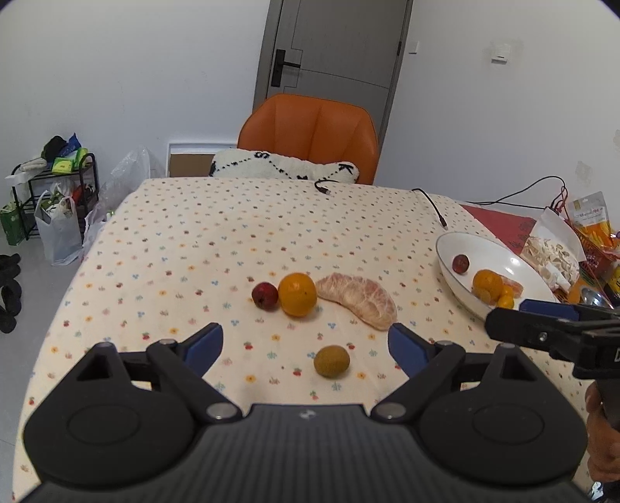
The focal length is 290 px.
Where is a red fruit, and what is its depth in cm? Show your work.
Pixel: (263, 294)
Endpoints: (251, 295), (278, 295)
Size in pixels = 278 - 251 = 27 px
Real size ~ 2.4 cm
Depth = focal length * real size / size in pixels = 290 * 2.4 / 27 = 25.8 cm
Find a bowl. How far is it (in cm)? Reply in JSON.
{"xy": [485, 254], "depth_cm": 40.1}
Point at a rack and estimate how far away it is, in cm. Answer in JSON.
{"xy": [85, 203], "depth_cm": 132.7}
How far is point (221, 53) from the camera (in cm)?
127.1
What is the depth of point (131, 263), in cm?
28.4
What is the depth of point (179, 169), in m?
1.511
